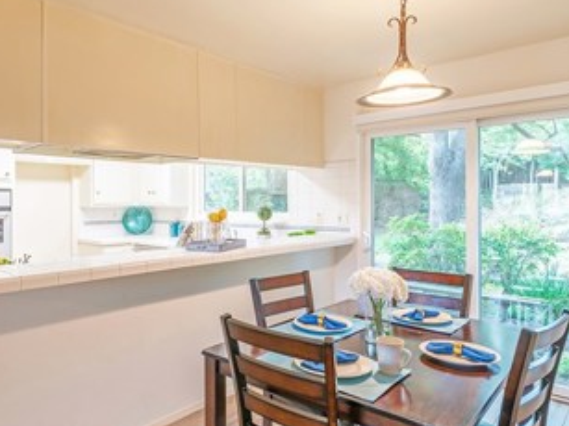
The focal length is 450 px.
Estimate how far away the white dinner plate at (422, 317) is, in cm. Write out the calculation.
Opposite edges: (392, 314), (452, 318)
Physical size ~ 29.3 cm
Size in the image = sqrt((452 - 392)**2 + (318 - 314)**2) = 60 px
Depth = focal length * physical size / size in the image = 450 * 29.3 / 60 = 219.8 cm
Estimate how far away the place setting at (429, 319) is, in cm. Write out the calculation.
Opposite edges: (390, 315), (467, 323)
Physical size ~ 37.8 cm
Size in the image = sqrt((467 - 390)**2 + (323 - 315)**2) = 77 px
Depth = focal length * physical size / size in the image = 450 * 37.8 / 77 = 220.9 cm
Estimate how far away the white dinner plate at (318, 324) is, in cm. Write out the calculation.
Opposite edges: (292, 321), (351, 325)
Physical size ~ 27.1 cm
Size in the image = sqrt((351 - 292)**2 + (325 - 321)**2) = 59 px
Depth = focal length * physical size / size in the image = 450 * 27.1 / 59 = 206.7 cm
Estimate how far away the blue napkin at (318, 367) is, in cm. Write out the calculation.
Opposite edges: (296, 362), (359, 362)
Physical size ~ 23.1 cm
Size in the image = 359 - 296 = 63 px
Depth = focal length * physical size / size in the image = 450 * 23.1 / 63 = 165.0 cm
